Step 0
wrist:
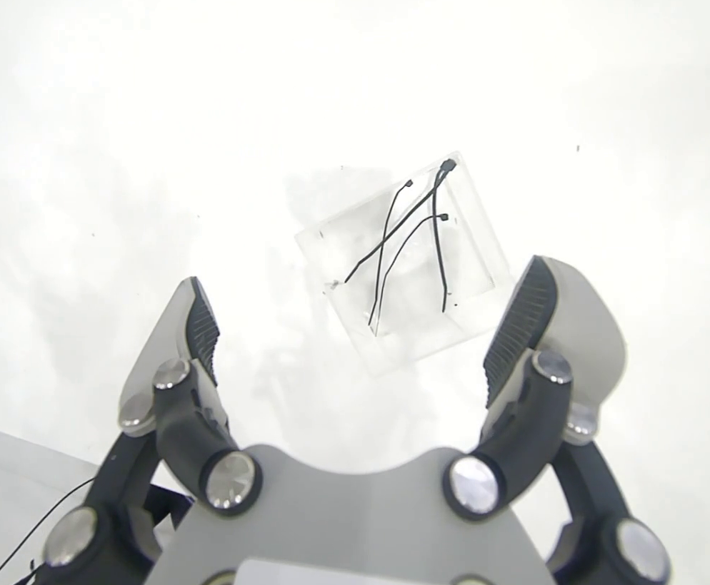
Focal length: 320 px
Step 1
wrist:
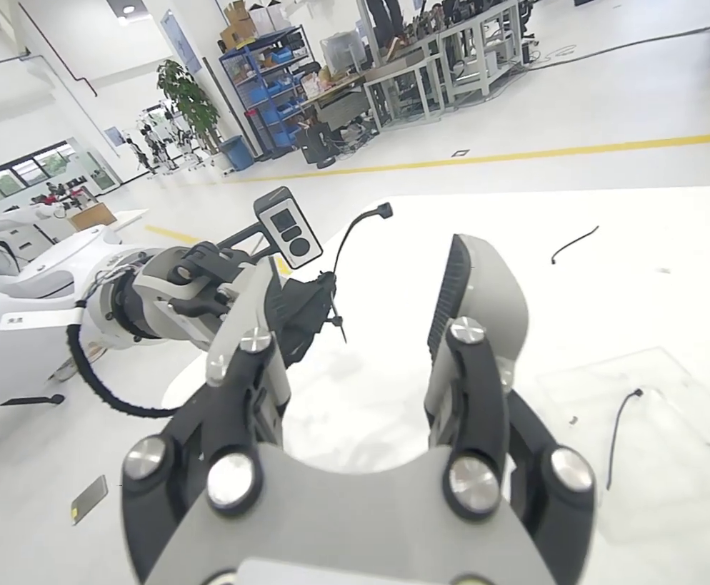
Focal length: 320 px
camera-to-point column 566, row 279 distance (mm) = 376
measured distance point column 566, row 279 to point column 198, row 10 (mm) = 5448
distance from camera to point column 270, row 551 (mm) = 56
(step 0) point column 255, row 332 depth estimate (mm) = 230
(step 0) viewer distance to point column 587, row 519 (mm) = 73
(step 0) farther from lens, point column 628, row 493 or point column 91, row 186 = point column 628, row 493
